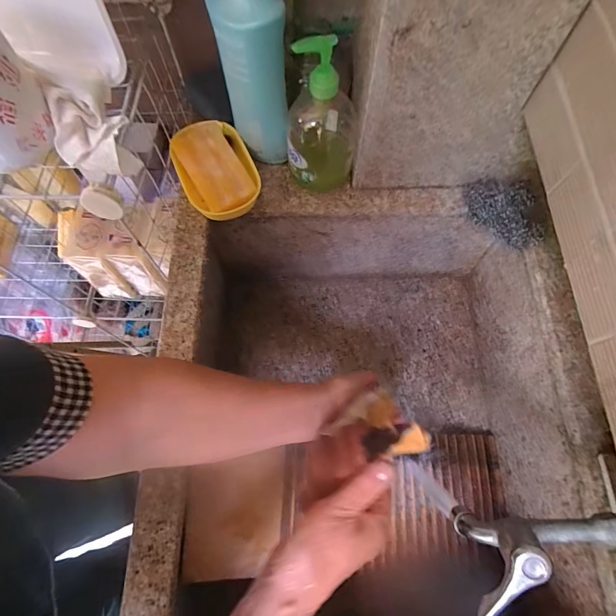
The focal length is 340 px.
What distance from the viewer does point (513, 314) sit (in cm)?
51.3

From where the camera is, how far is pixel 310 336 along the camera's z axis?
0.637 m

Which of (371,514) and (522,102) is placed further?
(522,102)

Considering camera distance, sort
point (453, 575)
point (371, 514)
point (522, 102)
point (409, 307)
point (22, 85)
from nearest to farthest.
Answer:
point (371, 514) → point (22, 85) → point (522, 102) → point (453, 575) → point (409, 307)

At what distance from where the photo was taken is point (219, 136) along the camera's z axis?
47.1 cm

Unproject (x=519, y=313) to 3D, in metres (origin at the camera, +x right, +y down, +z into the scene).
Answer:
(0.303, 0.009, 0.499)

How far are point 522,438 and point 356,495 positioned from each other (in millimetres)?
345

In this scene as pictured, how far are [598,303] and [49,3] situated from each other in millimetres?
568

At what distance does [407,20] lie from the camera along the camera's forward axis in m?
0.313

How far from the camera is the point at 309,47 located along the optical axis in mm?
360

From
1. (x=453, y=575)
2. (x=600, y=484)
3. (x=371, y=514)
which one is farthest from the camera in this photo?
(x=453, y=575)

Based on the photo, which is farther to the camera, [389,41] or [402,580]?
[402,580]

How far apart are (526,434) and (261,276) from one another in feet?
1.626

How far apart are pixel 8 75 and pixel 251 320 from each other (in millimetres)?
439

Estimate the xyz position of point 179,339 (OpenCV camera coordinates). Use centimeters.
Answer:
(-15.1, 3.8, 40.2)

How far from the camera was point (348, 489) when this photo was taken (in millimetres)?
259

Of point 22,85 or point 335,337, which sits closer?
point 22,85

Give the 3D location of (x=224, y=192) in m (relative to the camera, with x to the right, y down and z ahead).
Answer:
(-0.107, -0.146, 0.451)

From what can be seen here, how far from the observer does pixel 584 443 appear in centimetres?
36.2

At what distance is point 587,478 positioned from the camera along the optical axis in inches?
13.69

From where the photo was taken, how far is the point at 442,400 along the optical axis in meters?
0.591

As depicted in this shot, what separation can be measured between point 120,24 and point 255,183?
0.259 metres
